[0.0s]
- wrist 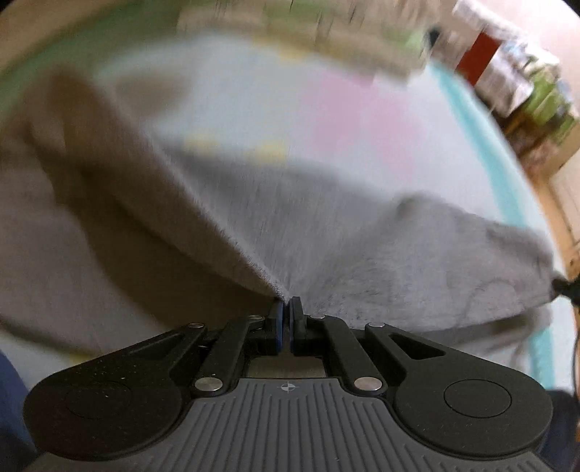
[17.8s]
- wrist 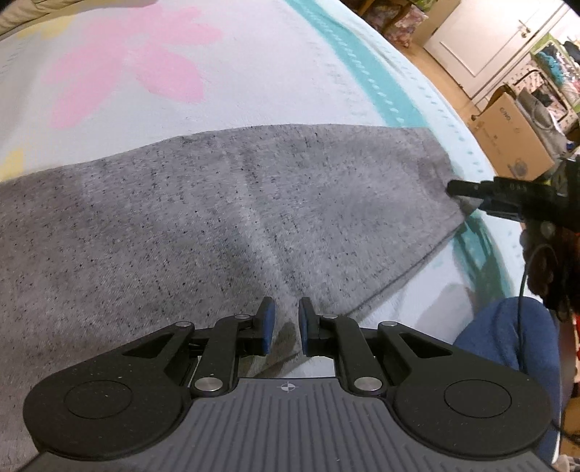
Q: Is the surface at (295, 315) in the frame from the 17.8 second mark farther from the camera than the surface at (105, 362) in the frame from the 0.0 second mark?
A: yes
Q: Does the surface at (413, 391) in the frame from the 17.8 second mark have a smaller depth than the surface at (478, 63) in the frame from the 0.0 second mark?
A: yes
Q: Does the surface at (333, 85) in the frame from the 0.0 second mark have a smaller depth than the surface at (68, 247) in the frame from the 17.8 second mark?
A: no
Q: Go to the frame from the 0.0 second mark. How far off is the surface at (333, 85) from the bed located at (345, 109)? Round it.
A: approximately 0.08 m
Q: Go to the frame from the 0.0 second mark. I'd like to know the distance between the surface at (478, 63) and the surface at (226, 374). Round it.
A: approximately 1.20 m
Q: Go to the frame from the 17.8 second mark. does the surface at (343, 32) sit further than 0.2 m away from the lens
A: yes
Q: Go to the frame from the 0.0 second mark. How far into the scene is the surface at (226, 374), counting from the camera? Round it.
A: approximately 0.06 m
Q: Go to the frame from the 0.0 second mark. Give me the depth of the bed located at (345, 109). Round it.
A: approximately 0.38 m
